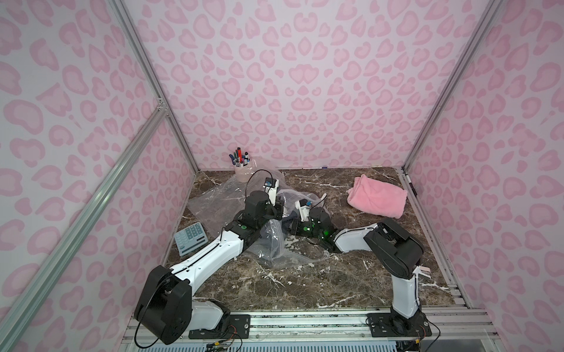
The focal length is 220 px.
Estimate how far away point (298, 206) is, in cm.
88.0
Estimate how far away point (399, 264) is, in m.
0.50
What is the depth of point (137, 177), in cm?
82.4
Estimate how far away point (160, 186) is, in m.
0.95
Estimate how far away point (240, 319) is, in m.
0.76
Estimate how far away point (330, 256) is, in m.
0.91
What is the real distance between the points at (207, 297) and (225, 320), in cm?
19.4
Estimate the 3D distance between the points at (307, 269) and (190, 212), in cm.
61.1
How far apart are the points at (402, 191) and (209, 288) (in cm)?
95.3
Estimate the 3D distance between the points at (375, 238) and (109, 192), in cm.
76.2
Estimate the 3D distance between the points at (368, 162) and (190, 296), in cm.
110.6
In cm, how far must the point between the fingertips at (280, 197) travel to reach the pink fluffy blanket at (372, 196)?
48.7
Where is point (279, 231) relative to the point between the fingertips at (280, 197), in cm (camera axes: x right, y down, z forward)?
0.1, 12.0, -4.5
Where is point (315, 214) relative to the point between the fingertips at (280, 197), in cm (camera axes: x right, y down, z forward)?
12.6, 5.7, -7.3
